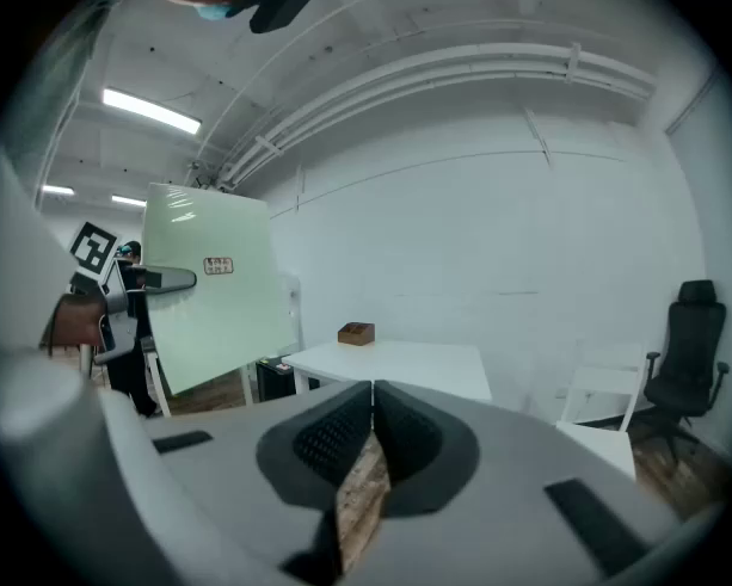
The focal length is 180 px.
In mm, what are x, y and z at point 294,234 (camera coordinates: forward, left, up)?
(2007, 852, 693)

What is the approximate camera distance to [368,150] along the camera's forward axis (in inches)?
61.18

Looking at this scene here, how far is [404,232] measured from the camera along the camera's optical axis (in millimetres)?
1370

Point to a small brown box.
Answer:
(356, 333)

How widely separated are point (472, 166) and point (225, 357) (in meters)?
1.74

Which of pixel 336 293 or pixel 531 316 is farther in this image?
pixel 336 293

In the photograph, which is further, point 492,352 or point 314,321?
point 314,321

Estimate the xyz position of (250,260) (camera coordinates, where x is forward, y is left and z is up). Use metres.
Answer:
(0.311, 0.223, 0.061)

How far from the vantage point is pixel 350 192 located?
5.368ft

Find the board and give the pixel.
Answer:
(210, 298)

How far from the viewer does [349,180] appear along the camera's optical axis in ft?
5.41

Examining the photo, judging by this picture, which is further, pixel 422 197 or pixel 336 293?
pixel 336 293

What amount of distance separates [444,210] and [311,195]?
4.942 ft

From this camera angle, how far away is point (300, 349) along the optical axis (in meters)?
1.91

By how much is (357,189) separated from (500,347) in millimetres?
1792

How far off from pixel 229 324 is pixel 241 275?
9.1 centimetres

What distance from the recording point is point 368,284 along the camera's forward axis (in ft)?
4.97

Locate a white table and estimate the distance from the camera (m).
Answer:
(401, 368), 0.735 m

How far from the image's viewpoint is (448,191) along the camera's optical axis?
1.20 metres

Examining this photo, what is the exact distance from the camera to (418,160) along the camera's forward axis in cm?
131.1

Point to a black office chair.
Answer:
(690, 345)
